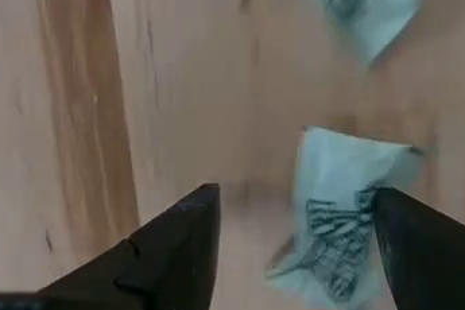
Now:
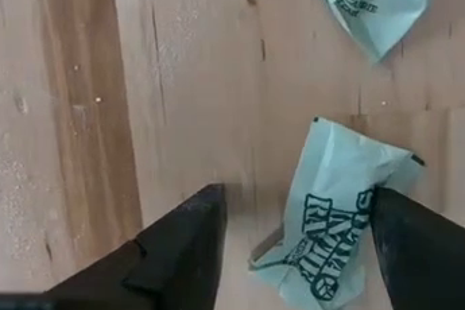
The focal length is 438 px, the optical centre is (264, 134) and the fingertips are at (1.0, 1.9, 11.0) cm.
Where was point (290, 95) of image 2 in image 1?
[286, 95]
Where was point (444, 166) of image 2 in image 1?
[434, 165]
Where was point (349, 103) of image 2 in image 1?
[343, 103]
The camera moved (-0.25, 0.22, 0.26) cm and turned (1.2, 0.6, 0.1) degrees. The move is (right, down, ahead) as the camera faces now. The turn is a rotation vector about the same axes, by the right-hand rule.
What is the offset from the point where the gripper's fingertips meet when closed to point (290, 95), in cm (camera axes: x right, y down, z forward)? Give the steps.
In image 1: (286, 95)
Lens distortion: small
With the camera's turn undone = (286, 95) rotated by (-1.2, -0.6, -0.1) degrees = (281, 104)
Shift in x = 281 - 290 = -9 px, too small to triangulate
Estimated depth ≈ 10.2 cm
Right of the camera = (x - centre x) · depth / focal length = (290 - 264) · 10.2 / 438 = 0.6 cm
Down from the camera = (y - centre y) · depth / focal length = (95 - 134) · 10.2 / 438 = -0.9 cm
Offset = (right, down, depth) - fingertips = (0.6, -0.9, 10.2) - (1.0, 1.9, 11.0) = (-0.4, -2.8, -0.8) cm
Between the fingers? no
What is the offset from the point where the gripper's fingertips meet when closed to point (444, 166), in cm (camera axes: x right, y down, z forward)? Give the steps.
In image 1: (434, 165)
Lens distortion: small
With the camera's turn undone = (434, 165) rotated by (-1.2, -0.6, -0.1) degrees = (429, 174)
Shift in x = 429 - 444 = -15 px
Pixels from centre = 429 - 264 = 165 px
Depth = (focal length · move right - pixels from centre · move ahead) / shift = (438 · (-0.25) - 165 · 0.26) / (-15) = (-109.5 - 42.9) / (-15) = -152.4 / (-15) = 10.2 cm
Right of the camera = (x - centre x) · depth / focal length = (444 - 264) · 10.2 / 438 = 4.2 cm
Down from the camera = (y - centre y) · depth / focal length = (166 - 134) · 10.2 / 438 = 0.7 cm
Offset = (right, down, depth) - fingertips = (4.2, 0.7, 10.2) - (1.0, 1.9, 11.0) = (3.2, -1.2, -0.8) cm
Between the fingers? maybe
